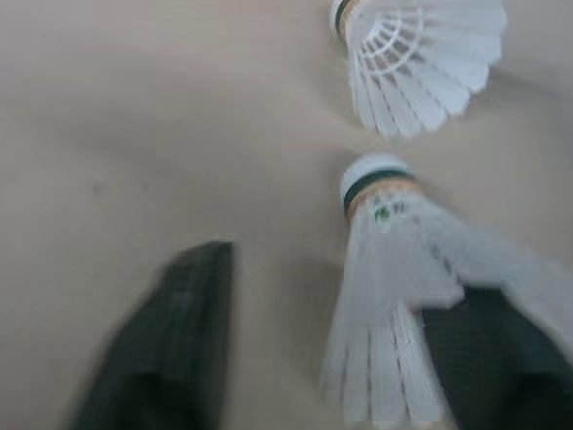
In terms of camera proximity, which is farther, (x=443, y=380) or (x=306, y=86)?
(x=306, y=86)

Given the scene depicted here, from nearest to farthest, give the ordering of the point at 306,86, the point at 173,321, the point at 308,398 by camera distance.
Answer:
the point at 173,321, the point at 308,398, the point at 306,86

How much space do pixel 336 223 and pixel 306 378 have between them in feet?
0.169

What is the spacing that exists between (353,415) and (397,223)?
0.177 feet

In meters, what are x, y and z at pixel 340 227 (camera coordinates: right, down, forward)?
(0.018, 0.004, 0.125)

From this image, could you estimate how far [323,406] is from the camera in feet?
0.292

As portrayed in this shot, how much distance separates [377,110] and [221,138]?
64 mm

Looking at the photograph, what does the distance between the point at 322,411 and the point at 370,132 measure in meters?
0.103

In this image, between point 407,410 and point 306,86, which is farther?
point 306,86

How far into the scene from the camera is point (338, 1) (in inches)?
6.95

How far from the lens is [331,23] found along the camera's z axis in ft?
0.594

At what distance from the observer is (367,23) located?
0.165 metres

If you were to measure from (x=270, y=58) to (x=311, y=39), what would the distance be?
2.5 cm

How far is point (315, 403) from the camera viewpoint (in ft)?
0.292

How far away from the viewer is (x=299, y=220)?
0.406ft

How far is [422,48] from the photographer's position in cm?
16.1

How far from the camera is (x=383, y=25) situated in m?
0.165

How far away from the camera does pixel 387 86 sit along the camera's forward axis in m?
0.157

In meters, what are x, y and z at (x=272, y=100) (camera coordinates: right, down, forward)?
(-0.006, -0.046, 0.153)

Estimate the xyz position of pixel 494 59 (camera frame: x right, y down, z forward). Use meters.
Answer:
(0.082, -0.062, 0.151)

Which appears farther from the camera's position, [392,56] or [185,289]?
[392,56]

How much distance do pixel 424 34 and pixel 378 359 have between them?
5.28 inches

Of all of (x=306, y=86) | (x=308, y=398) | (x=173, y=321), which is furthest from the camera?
(x=306, y=86)
